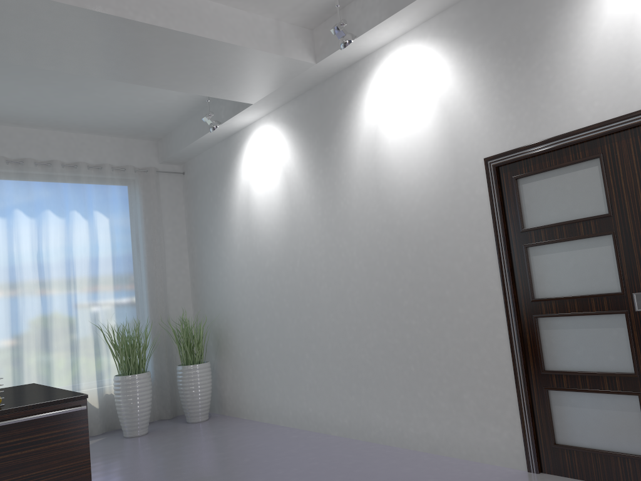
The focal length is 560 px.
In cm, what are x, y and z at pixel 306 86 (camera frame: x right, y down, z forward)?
(-13, -143, 516)

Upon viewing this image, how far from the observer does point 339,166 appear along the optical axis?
16.2ft

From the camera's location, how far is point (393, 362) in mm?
4455

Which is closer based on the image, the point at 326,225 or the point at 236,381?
the point at 326,225

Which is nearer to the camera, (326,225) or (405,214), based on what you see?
(405,214)

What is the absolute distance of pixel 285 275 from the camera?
5583 millimetres

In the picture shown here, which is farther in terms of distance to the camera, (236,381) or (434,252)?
(236,381)

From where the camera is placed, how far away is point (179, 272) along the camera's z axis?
282 inches

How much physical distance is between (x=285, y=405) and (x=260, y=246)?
166 cm

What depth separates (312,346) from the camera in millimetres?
5268

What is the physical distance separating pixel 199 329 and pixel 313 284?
2.08 metres

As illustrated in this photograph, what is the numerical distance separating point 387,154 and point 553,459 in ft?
8.09

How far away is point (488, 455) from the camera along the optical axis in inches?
149

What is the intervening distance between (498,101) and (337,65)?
1602 mm

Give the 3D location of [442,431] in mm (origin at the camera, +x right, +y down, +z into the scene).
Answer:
(895, 1406, 4083)

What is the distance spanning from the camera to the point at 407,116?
431 cm

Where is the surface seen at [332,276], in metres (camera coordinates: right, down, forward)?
(0.10, 0.33, 5.03)

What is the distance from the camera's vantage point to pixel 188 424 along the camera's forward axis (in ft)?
20.4

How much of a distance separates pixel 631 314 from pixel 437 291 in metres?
1.34

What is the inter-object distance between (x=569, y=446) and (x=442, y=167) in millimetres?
2007

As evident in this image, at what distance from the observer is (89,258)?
6376mm

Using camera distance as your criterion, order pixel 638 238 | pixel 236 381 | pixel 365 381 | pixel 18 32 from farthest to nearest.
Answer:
pixel 236 381, pixel 365 381, pixel 18 32, pixel 638 238

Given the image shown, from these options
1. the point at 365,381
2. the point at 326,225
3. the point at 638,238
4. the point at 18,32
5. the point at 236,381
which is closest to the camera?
the point at 638,238
